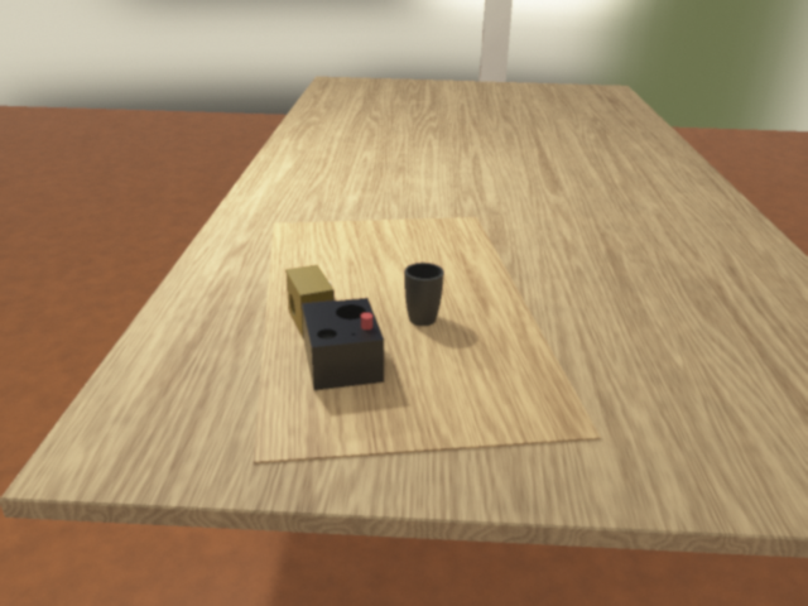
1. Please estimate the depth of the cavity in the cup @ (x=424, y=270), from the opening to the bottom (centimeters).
approximately 7.4 centimetres
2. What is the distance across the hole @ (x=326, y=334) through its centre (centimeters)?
approximately 2.4 centimetres
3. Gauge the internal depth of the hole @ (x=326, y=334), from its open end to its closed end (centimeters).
approximately 0.8 centimetres
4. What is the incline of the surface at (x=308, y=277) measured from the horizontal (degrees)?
approximately 0 deg
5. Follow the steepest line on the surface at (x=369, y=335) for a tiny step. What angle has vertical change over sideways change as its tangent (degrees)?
approximately 3 deg
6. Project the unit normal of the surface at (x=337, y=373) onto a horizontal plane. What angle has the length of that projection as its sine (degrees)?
approximately 90 deg
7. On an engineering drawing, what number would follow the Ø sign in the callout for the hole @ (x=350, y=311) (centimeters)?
approximately 3.9 centimetres
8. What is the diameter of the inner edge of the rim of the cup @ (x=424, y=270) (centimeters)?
approximately 4.8 centimetres
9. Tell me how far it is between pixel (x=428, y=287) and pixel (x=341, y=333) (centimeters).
approximately 15.9 centimetres
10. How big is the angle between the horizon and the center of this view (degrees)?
approximately 29 deg
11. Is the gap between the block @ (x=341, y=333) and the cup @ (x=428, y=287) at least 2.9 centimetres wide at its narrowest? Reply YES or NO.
YES
